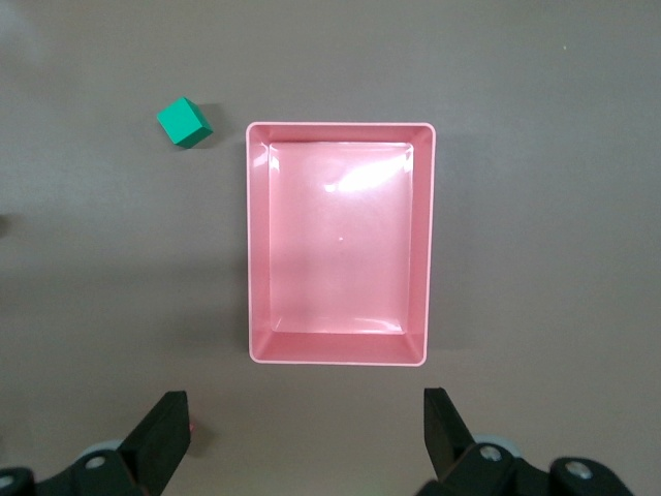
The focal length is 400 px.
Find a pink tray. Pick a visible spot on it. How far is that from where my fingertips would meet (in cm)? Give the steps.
Where the fingertips would meet: at (306, 395), depth ≈ 16.4 cm
Pink tray: at (341, 191), depth ≈ 61.1 cm
Forward = object depth - fingertip depth = 61.1 - 16.4 = 44.7 cm
Right of the fingertips ≈ 2.4 cm
Down from the fingertips ≈ -14.8 cm
Distance = sqrt(forward^2 + right^2 + down^2) = sqrt(44.7^2 + 2.4^2 + (-14.8)^2) = 47.1 cm
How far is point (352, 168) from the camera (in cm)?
60.6
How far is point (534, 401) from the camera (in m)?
0.643
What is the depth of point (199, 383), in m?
0.659
